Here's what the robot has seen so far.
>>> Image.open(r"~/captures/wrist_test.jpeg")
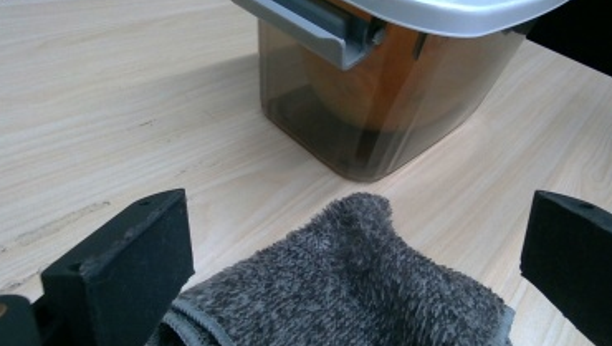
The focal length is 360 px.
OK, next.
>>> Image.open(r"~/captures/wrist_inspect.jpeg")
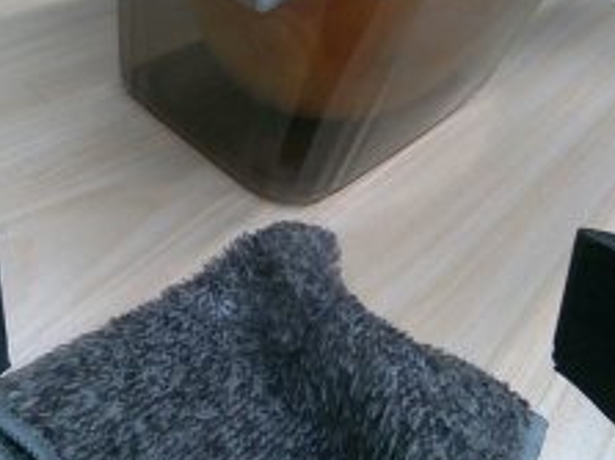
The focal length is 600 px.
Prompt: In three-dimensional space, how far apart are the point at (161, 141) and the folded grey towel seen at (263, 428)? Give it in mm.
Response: 154 mm

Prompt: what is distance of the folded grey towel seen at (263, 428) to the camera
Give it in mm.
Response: 157 mm

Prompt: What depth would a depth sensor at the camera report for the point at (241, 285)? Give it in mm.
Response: 205 mm

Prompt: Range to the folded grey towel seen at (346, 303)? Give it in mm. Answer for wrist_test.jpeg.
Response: 162 mm

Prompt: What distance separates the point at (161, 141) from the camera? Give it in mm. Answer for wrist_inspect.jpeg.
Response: 268 mm

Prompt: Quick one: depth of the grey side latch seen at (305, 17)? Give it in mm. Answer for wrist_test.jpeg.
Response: 195 mm

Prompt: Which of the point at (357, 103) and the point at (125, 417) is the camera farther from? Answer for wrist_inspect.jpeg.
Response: the point at (357, 103)

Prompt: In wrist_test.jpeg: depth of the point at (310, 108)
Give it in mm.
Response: 256 mm

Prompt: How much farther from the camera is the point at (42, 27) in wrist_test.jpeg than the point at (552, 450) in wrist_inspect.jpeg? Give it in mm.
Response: 135 mm

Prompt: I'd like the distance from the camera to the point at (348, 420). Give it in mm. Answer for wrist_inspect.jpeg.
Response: 151 mm

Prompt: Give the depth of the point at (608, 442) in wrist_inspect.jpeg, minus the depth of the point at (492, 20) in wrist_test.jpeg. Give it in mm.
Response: 45 mm

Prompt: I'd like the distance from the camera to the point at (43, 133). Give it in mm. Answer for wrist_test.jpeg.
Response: 251 mm

